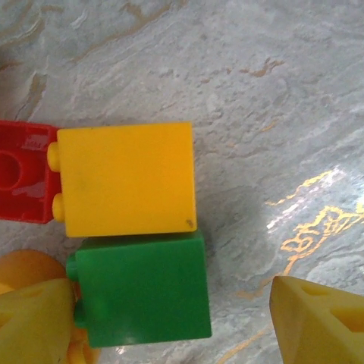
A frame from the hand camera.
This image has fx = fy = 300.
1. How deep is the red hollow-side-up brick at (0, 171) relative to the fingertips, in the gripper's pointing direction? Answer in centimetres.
Roughly 2cm.
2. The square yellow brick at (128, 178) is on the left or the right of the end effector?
Left.
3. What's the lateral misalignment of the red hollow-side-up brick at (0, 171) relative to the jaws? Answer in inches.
Should be 2in left.
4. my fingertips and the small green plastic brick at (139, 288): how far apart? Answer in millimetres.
About 11mm.
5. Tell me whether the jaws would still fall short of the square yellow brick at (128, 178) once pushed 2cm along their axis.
No.
